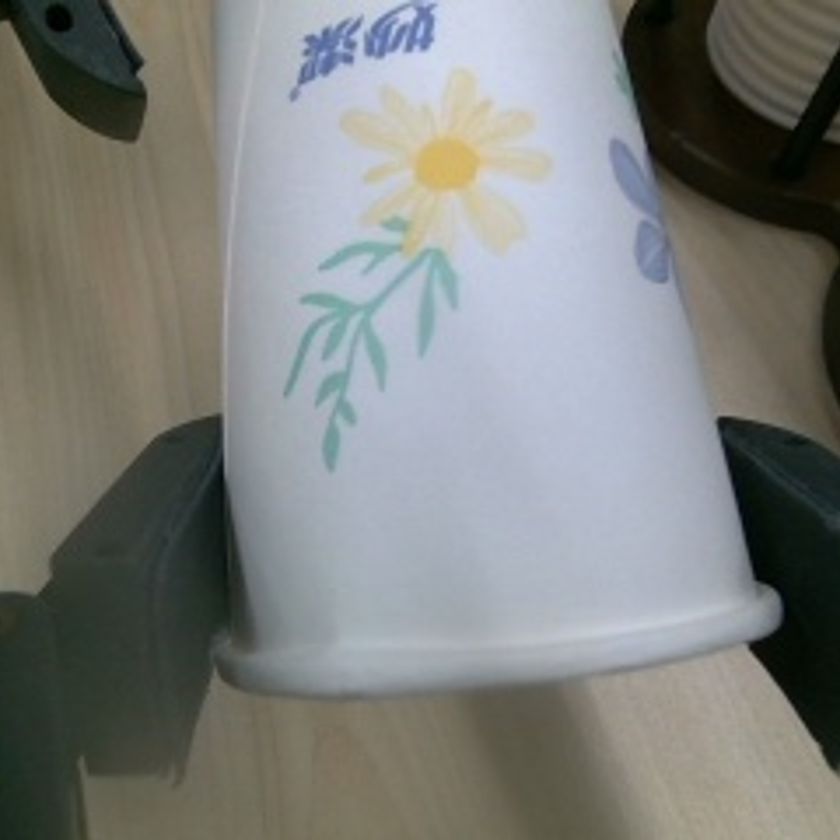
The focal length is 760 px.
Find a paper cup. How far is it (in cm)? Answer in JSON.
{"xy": [488, 540], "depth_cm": 5.9}
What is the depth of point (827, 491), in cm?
7.3
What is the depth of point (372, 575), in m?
0.060
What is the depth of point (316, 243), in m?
0.064
